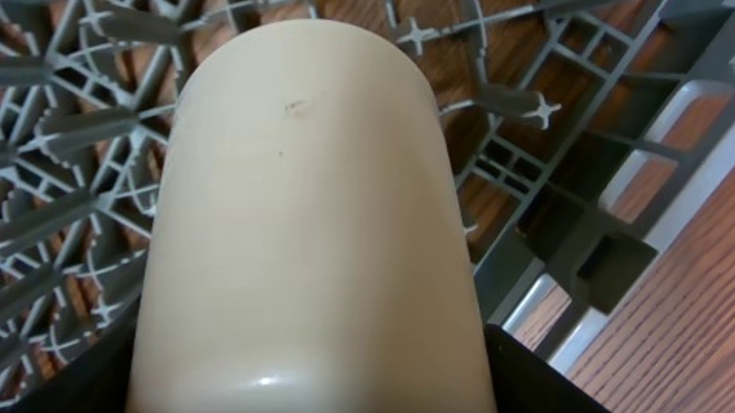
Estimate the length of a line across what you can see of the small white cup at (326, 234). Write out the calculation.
Actual size ≈ 6.1 cm
Opposite edges: (153, 234), (464, 234)
Size in the image = 464 − 153 = 311 px
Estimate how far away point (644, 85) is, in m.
0.23
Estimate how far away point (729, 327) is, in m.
0.28
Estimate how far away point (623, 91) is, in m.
0.24
